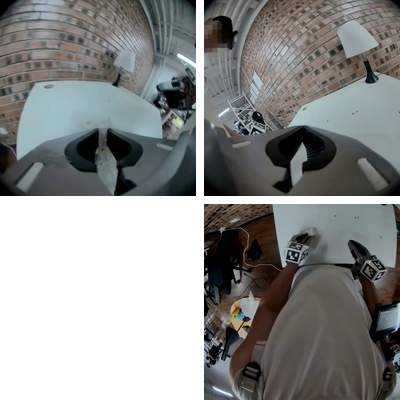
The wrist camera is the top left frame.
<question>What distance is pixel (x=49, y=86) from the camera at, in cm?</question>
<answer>26.7</answer>
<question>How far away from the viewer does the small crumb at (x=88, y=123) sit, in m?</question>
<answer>0.157</answer>
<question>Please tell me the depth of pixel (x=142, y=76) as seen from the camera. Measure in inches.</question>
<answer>56.2</answer>
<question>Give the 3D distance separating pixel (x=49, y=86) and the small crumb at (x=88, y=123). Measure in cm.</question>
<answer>29.5</answer>
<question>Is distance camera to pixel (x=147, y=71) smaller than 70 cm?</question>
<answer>No.</answer>
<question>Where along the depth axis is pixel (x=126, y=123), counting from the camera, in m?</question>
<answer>0.185</answer>
